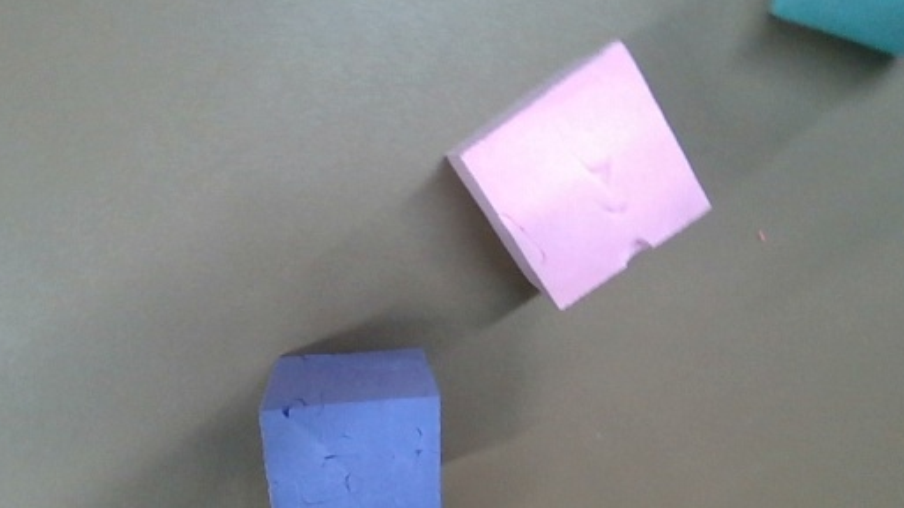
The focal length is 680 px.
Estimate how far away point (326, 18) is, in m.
0.246
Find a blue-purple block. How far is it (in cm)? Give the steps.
Position in the image: (349, 418)
Edges: (265, 459), (440, 443)
Apparent size = sqrt((440 - 265)^2 + (459 - 443)^2) = 176 px
Real size: about 6.1 cm
Distance = focal length * real size / apparent size = 680 * 6.1 / 176 = 23.6 cm
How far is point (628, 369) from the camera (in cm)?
29.7
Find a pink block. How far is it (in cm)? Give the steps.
Position in the image: (582, 177)
Edges: (533, 97), (635, 252)
Apparent size = sqrt((635 - 533)^2 + (252 - 97)^2) = 186 px
Real size: about 5.9 cm
Distance = focal length * real size / apparent size = 680 * 5.9 / 186 = 21.6 cm
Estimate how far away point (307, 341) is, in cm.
28.3
